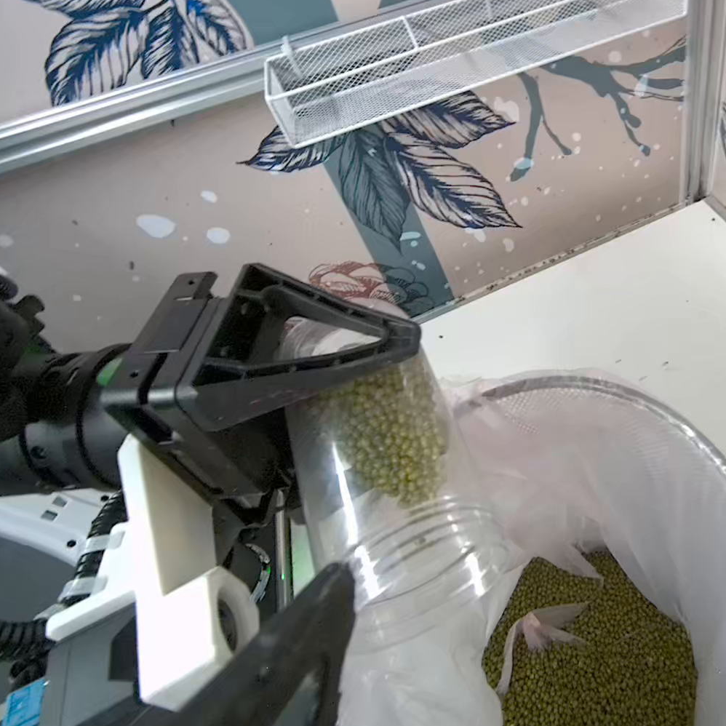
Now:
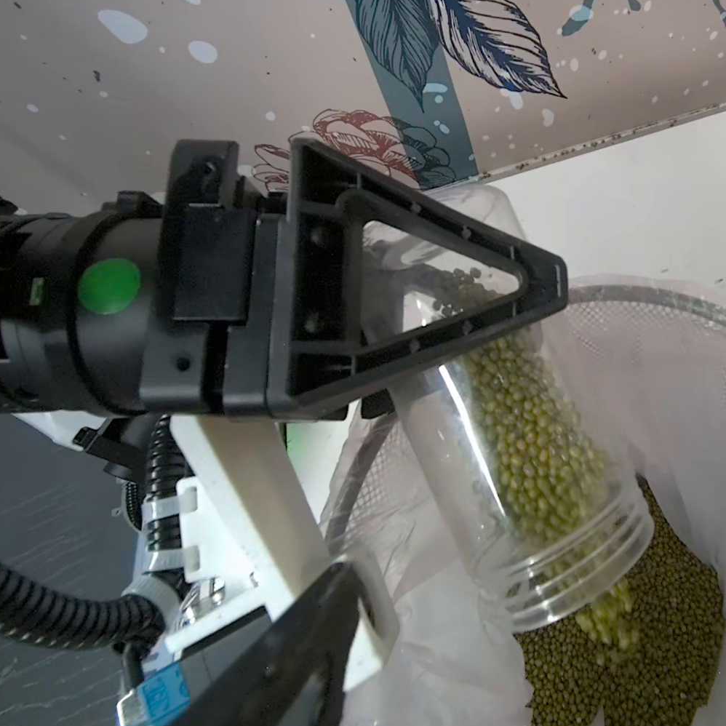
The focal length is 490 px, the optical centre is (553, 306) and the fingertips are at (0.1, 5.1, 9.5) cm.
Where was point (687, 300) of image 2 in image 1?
[589, 381]
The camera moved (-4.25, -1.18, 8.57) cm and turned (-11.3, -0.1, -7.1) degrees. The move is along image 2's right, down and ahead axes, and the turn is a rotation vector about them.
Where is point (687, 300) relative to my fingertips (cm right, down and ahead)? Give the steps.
In image 1: (589, 381)
Lens distortion: small
Without the rotation = (589, 381) rotated by (11.3, 0.1, 7.1) degrees = (586, 288)
Parallax in x = 586 − 687 = -101 px
Pixels from centre = 586 − 553 = 33 px
Depth = (focal length × move right − pixels from centre × move ahead) ÷ parallax = (490 × (-4.25) − 33 × 8.57) ÷ (-101) = (-2082.5 − 282.81) ÷ (-101) = -2365.31 ÷ (-101) = 23.4 cm
Right of the camera = (x − centre x) × depth ÷ focal length = (687 − 553) × 23.4 ÷ 490 = 6.4 cm
Down from the camera = (y − centre y) × depth ÷ focal length = (300 − 306) × 23.4 ÷ 490 = -0.3 cm
From the fingertips = (right, down, depth) − fingertips = (6.4, -0.3, 23.4) − (0.1, 5.1, 9.5) = (6.3, -5.4, 13.9) cm
Between the fingers? no
